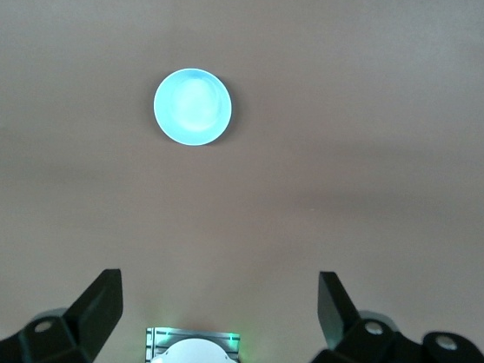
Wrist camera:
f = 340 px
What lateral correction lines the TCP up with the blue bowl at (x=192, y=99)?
left: 73mm
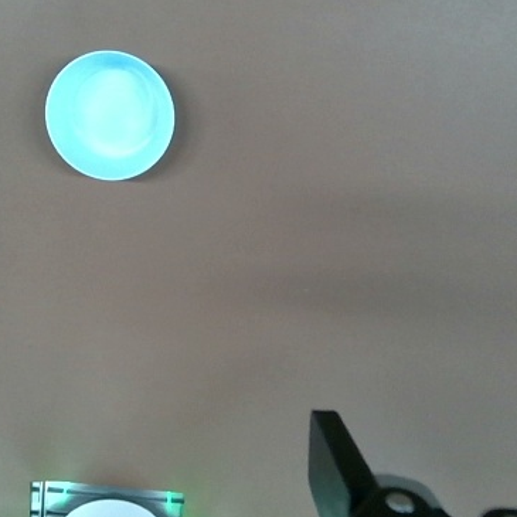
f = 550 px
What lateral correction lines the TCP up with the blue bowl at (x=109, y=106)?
left: 66mm
